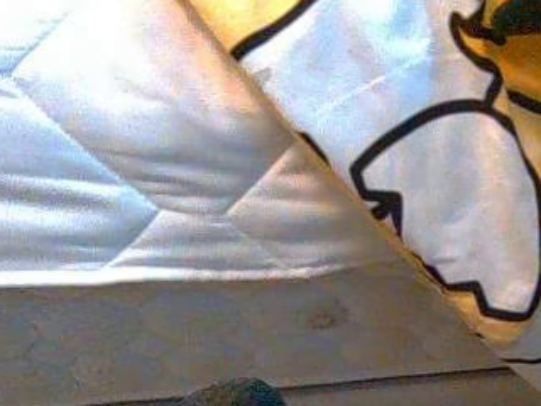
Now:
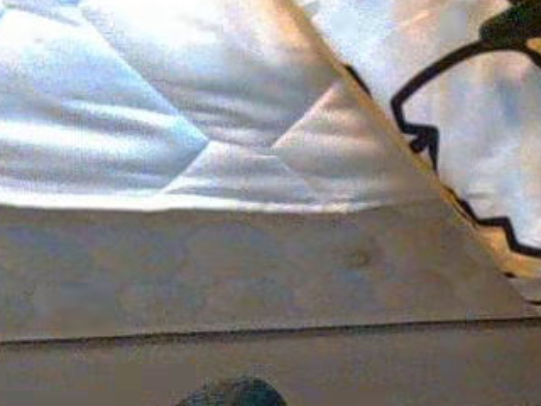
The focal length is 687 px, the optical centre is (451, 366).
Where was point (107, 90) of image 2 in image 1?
[44, 163]
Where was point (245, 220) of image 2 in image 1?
[201, 288]
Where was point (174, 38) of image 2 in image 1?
[117, 107]
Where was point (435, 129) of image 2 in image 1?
[398, 195]
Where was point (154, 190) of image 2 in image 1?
[101, 263]
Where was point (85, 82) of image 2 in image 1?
[20, 155]
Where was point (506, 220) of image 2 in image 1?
[476, 285]
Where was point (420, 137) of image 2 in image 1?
[382, 204]
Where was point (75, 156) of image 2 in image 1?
[12, 231]
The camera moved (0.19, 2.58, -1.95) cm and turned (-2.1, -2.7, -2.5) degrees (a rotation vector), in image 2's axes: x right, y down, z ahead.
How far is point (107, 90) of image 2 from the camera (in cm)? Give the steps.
Match in image 1: (44, 163)
Lens distortion: too large to triangulate
Depth ≈ 37.8 cm
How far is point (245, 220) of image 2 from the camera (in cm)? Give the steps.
Match in image 1: (201, 288)
Lens distortion: small
Corrected for the turn = (201, 288) rotated by (2.1, 2.7, 2.5) degrees = (240, 254)
Disparity in y = 254 − 220 = 34 px
Pixels from centre = 254 − 366 = -112 px
Depth = (focal length × move down − pixels from centre × move ahead) / disparity = (687 × 2.58 − (-112) × (-1.95)) / 34 = (1772.46 − 218.4) / 34 = 1554.06 / 34 = 45.7 cm
